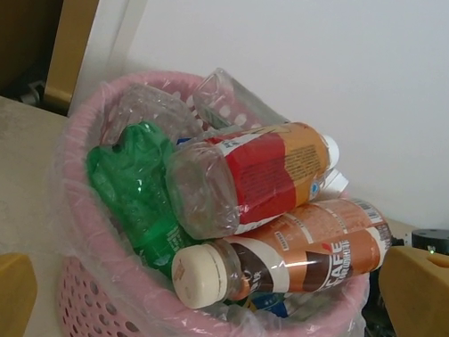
1. For the green bottle at (x=126, y=171) to come early in a sideways sweep across the picture, which side should the sweep start on, right or left?
[A] right
[B] left
[B] left
2. Viewing this photo on a small screen that starts at the top and scrolls down, which of the cream cap at (x=198, y=269) or the green bottle at (x=126, y=171) comes into view first?
[A] the green bottle
[B] the cream cap
[A] the green bottle
3. Moving the cream cap at (x=198, y=269) only sideways to close the gap with the green bottle at (x=126, y=171), does it go left or right?
[A] left
[B] right
[A] left
